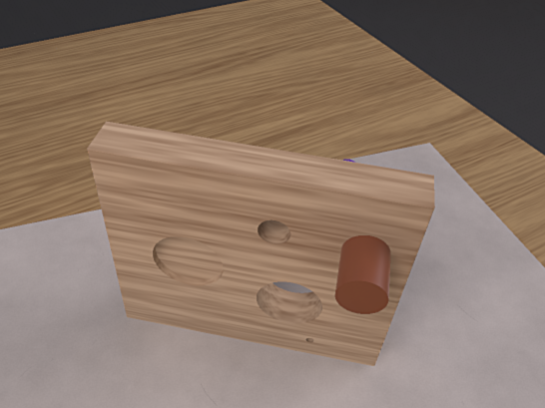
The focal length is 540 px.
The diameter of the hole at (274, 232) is 1.8 cm.
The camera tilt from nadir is 47 deg.
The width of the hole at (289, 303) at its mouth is 4.1 cm.
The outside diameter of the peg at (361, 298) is 2.6 cm.
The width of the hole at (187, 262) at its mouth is 4.4 cm.
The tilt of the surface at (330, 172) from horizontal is 0 deg.
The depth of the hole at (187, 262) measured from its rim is 0.5 cm.
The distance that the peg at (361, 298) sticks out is 3.1 cm.
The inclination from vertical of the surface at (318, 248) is 0 deg.
